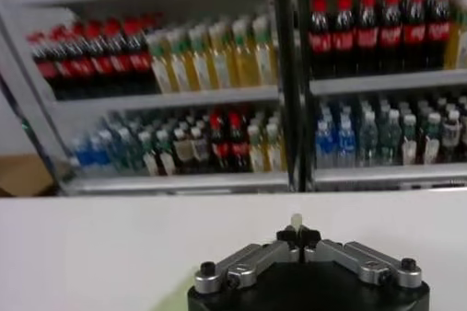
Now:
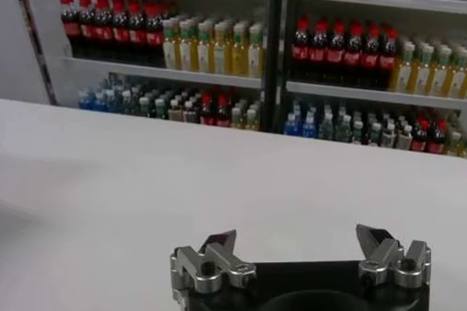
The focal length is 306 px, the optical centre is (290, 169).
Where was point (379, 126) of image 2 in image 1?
[437, 117]
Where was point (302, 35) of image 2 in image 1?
[321, 19]
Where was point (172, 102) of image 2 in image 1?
[177, 132]
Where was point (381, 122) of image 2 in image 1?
[439, 111]
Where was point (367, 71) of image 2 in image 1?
[414, 48]
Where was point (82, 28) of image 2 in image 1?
[57, 65]
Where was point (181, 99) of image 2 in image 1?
[187, 127]
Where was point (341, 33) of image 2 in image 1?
[371, 6]
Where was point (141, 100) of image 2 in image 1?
[141, 136]
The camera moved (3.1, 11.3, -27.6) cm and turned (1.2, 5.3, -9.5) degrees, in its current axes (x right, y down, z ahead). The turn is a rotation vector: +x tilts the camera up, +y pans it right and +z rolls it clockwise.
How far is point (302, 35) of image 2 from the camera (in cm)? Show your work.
In image 1: (321, 19)
Lens distortion: small
Without the rotation = (321, 19) rotated by (-1.2, -5.3, 9.5) degrees = (316, 33)
Parallax in x = 316 - 302 = 14 px
Pixels from centre = 316 - 290 = 26 px
Depth = (focal length * move right - pixels from centre * move ahead) / parallax = (306 * 3.1 - 26 * (-27.6)) / 14 = (948.6 - (-717.6)) / 14 = 1666.2 / 14 = 119.0 cm
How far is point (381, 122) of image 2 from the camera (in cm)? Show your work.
In image 1: (439, 111)
Lens distortion: small
Without the rotation = (439, 111) rotated by (-1.2, -5.3, 9.5) degrees = (412, 142)
Parallax in x = 412 - 381 = 31 px
Pixels from centre = 412 - 290 = 122 px
Depth = (focal length * move right - pixels from centre * move ahead) / parallax = (306 * 3.1 - 122 * (-27.6)) / 31 = (948.6 - (-3367.2)) / 31 = 4315.8 / 31 = 139.2 cm
